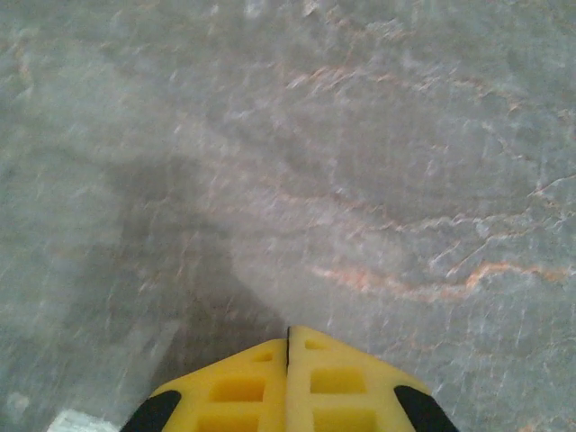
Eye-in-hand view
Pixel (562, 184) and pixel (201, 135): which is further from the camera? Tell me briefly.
pixel (562, 184)
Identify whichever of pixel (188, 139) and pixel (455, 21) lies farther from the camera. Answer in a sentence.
Pixel (455, 21) is more distant.
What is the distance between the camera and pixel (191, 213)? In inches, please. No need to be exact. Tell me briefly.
Somewhere near 6 inches.
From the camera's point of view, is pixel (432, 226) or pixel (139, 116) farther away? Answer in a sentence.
Pixel (432, 226) sits farther back.
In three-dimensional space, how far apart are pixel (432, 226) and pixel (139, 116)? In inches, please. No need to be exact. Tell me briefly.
6 inches
